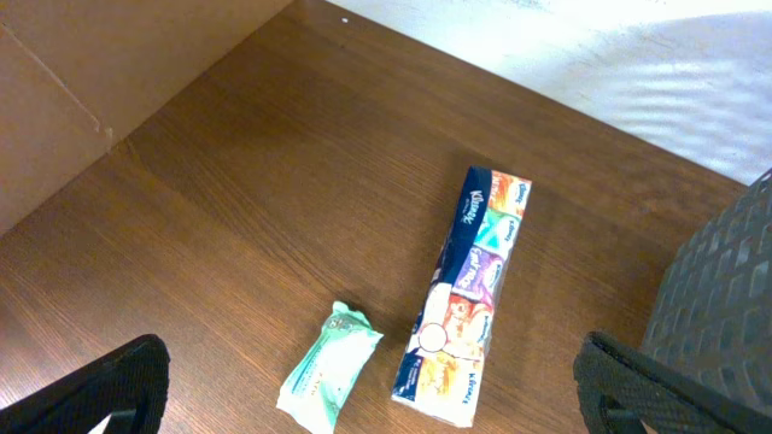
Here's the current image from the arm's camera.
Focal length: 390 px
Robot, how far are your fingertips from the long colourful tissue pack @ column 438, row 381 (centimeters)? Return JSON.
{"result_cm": 28.2}
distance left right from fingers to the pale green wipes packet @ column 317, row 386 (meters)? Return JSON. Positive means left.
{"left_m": 0.066}
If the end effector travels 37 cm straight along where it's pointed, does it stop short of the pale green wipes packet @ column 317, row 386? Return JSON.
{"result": false}
